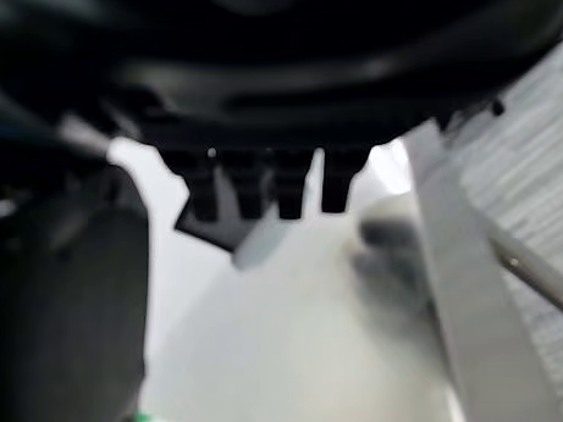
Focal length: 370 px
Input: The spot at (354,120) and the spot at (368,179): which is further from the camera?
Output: The spot at (368,179)
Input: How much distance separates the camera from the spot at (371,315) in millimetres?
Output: Approximately 160 mm
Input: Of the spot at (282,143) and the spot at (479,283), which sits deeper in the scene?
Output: The spot at (479,283)
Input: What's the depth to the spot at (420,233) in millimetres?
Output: Approximately 166 mm
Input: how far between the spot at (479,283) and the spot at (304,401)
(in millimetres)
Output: Approximately 96 mm
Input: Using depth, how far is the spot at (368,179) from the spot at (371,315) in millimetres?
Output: Approximately 142 mm
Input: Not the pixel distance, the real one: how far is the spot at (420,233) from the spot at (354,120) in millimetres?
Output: Approximately 111 mm
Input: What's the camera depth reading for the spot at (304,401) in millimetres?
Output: Approximately 172 mm
